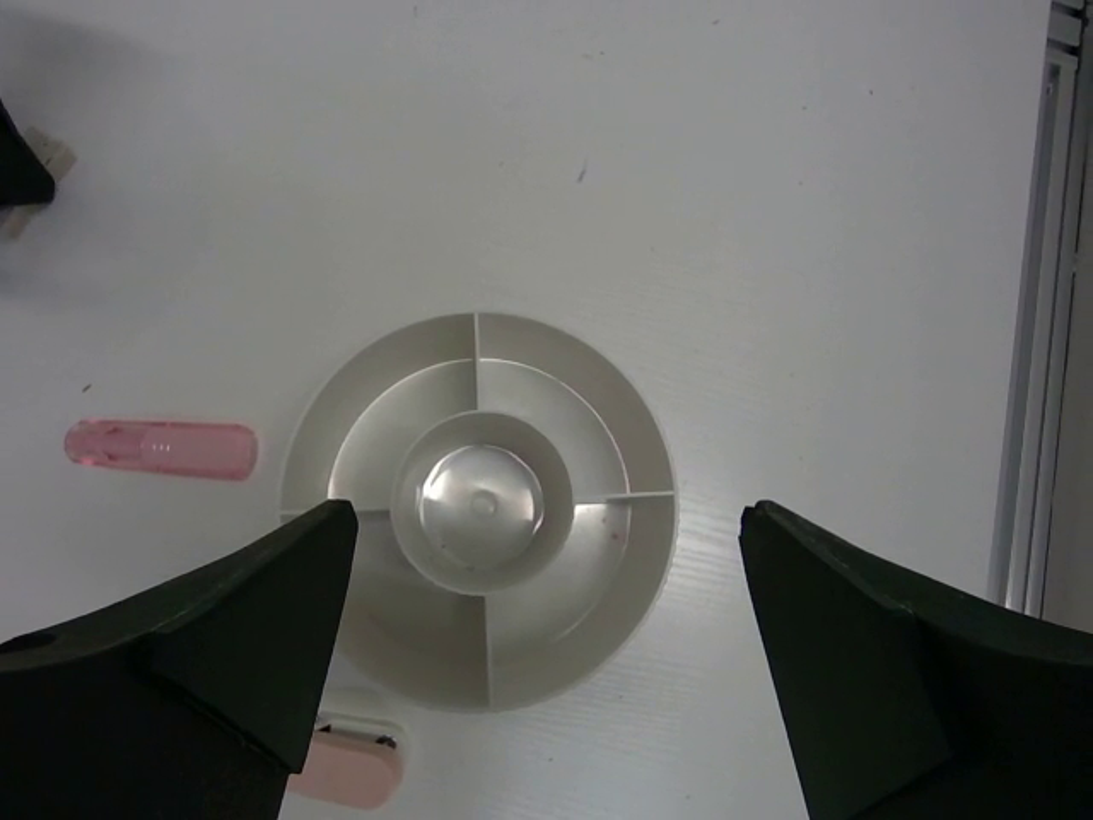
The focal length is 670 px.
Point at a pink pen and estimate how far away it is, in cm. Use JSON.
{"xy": [180, 448], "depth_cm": 32.0}
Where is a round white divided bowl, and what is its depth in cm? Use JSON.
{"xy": [472, 474], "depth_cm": 30.9}
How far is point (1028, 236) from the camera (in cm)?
41.3
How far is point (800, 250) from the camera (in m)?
0.38
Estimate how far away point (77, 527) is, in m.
0.31
